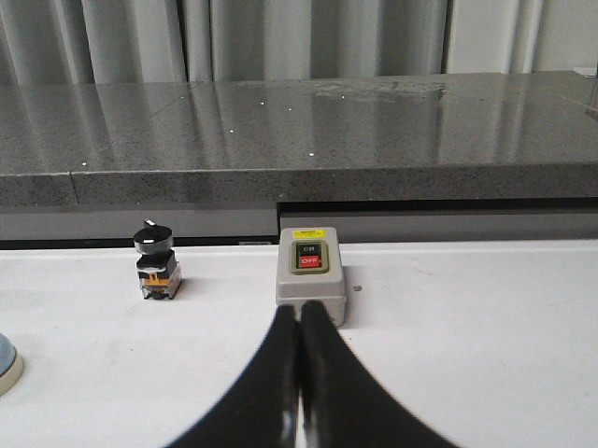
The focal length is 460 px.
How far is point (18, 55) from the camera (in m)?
1.069
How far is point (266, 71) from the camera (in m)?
1.108
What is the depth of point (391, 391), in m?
0.334
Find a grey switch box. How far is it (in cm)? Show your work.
Pixel: (310, 268)
Edge pixels: (277, 276), (343, 276)
Apparent size = 343 - 277 = 66 px
Real size ≈ 5.6 cm
Depth = focal length · real size / apparent size = 460 · 5.6 / 66 = 39.0 cm
